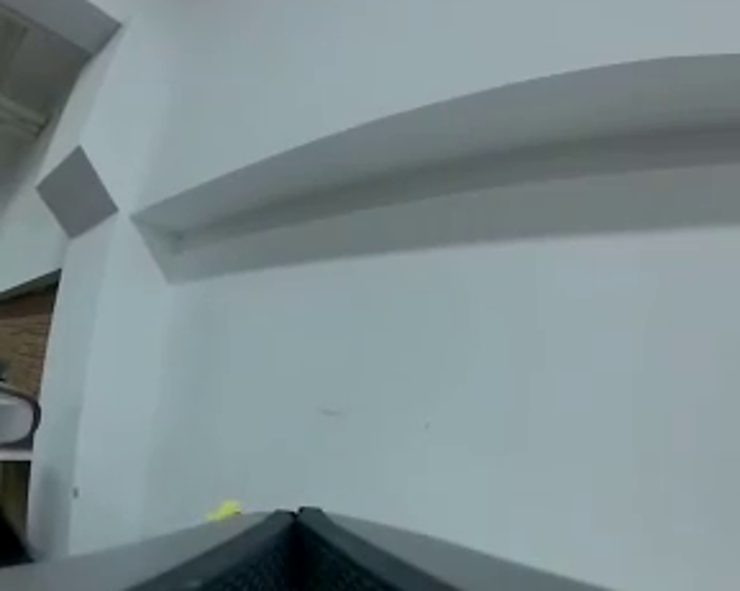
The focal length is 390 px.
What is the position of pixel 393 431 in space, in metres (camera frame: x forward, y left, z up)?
(0.607, -0.041, -0.219)

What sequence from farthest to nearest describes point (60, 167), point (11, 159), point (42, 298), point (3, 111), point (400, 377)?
point (11, 159), point (3, 111), point (42, 298), point (60, 167), point (400, 377)

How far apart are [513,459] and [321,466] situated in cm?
32.6

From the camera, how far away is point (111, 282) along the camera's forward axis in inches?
33.25

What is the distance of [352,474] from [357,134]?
56.3 cm

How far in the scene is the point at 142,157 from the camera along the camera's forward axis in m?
0.93

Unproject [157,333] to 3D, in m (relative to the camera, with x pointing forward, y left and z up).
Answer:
(0.932, 0.566, -0.099)

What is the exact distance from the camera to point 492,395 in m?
0.56

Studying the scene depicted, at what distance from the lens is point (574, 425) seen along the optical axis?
1.632 feet

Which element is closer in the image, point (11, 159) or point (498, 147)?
point (498, 147)

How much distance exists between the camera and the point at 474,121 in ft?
1.84

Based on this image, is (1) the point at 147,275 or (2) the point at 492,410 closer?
(2) the point at 492,410

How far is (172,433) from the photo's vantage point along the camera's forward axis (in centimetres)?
83.5

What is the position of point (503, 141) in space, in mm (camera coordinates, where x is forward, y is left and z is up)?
(601, -216, 245)

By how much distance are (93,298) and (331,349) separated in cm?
65.6

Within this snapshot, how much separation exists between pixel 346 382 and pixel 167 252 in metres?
0.67

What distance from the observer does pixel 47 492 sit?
0.75 meters

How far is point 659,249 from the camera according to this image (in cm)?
50.3

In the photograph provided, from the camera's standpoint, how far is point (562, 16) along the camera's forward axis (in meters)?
0.47

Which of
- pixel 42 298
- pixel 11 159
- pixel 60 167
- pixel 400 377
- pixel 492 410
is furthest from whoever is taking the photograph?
pixel 11 159

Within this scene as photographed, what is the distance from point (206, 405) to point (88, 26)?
4.252 ft

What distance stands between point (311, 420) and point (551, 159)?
2.001 ft

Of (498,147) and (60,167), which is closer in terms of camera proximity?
(498,147)
